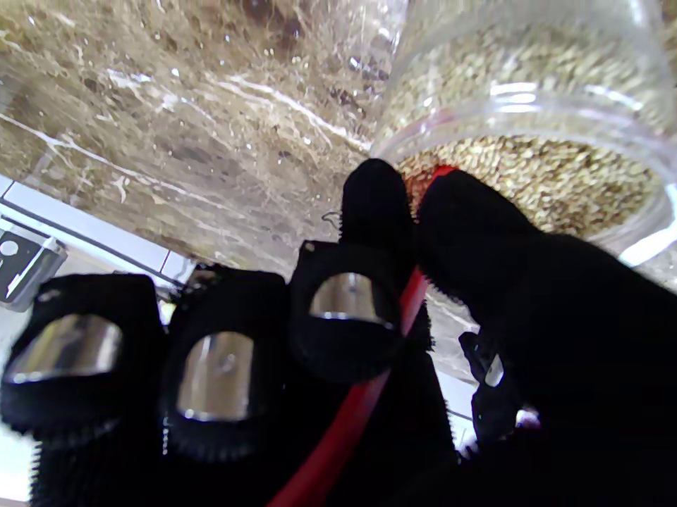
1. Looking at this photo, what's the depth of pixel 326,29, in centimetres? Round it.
17 centimetres
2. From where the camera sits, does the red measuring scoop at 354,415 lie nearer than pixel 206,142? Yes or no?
yes
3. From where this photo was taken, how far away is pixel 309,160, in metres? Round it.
0.26 metres
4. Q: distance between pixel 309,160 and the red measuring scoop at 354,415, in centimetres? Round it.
21 centimetres
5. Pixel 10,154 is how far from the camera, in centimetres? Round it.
37 centimetres
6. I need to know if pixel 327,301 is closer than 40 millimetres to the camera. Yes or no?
no
